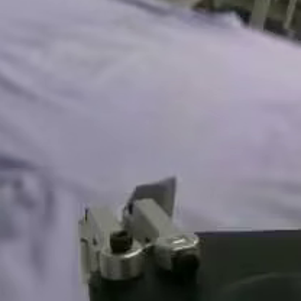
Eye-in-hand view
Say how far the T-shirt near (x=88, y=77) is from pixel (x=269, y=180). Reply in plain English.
From the T-shirt near (x=88, y=77) to pixel (x=269, y=180) it is 16.5 centimetres.

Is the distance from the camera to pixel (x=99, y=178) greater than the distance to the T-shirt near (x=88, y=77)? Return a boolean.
false

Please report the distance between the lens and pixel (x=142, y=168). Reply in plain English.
Relative to the camera, pixel (x=142, y=168) sits at a depth of 31.0 centimetres.

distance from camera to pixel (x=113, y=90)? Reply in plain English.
The estimated depth of pixel (x=113, y=90) from the camera is 37.6 centimetres.

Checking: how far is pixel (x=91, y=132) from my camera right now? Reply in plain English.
The estimated depth of pixel (x=91, y=132) from the camera is 33.4 centimetres.

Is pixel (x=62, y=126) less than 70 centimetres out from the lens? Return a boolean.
true

